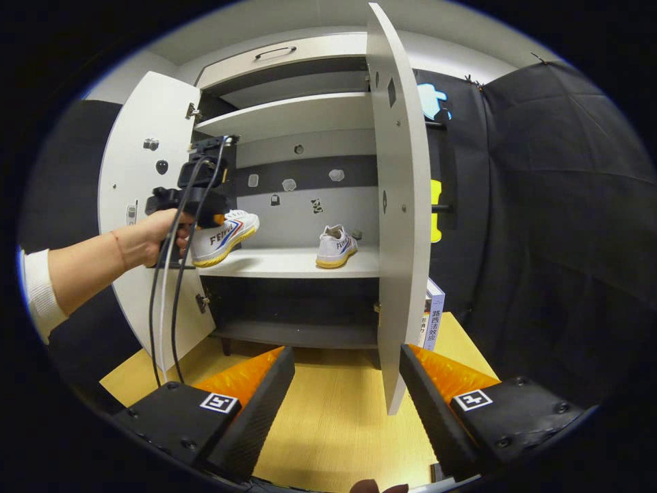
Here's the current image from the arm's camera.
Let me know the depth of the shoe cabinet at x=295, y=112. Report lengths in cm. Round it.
47
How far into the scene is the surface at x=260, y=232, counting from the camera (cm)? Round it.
76
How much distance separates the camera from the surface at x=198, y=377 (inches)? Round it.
18
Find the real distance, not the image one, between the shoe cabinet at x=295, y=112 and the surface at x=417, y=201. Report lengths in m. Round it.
0.50
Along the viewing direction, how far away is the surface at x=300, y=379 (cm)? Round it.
49
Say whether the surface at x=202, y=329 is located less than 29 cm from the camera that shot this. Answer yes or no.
No.
